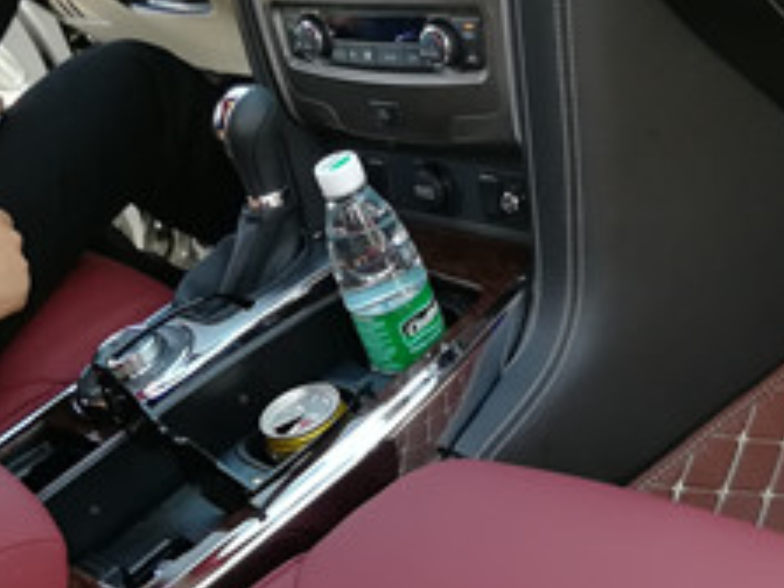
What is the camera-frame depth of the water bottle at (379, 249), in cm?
108.4
